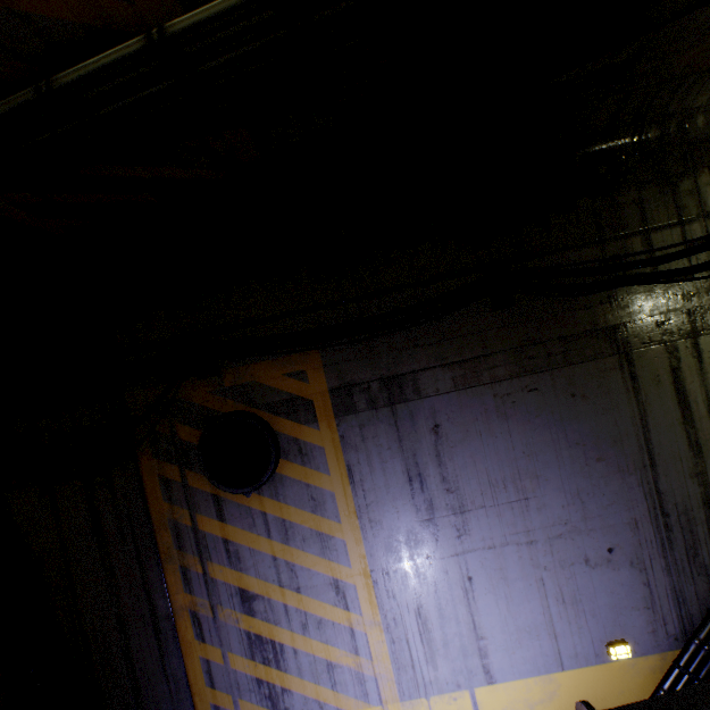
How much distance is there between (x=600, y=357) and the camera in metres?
3.58

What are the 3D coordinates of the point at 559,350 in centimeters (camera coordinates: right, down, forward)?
(201, -4, 359)

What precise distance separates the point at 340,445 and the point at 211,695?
2914 millimetres

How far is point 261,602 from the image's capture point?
3704 mm

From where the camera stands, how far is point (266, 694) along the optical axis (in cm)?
371

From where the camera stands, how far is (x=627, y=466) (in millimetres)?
3578

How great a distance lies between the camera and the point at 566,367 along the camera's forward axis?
3.59 metres

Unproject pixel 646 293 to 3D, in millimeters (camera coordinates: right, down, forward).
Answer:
(2839, -594, 3559)

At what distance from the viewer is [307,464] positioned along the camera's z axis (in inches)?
145

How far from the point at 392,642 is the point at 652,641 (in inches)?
100

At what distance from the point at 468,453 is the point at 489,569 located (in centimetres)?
117

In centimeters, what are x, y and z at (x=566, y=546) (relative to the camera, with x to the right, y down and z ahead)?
(208, 190, 360)

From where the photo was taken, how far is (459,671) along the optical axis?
3644 mm

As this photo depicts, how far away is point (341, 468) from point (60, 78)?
3365 millimetres

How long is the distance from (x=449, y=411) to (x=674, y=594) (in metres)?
2.81

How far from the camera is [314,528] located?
3.68 meters

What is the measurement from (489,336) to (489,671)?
3.35 m

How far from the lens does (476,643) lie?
364 centimetres
